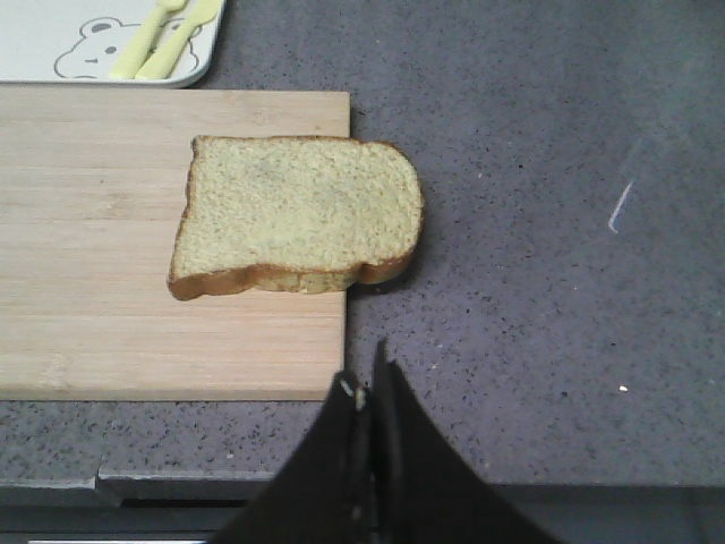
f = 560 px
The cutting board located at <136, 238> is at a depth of 330 millimeters.
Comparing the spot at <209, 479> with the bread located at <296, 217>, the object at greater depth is the bread located at <296, 217>.
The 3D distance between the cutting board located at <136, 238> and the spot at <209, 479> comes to 146 millimeters.
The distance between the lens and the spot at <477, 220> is 363 millimeters.
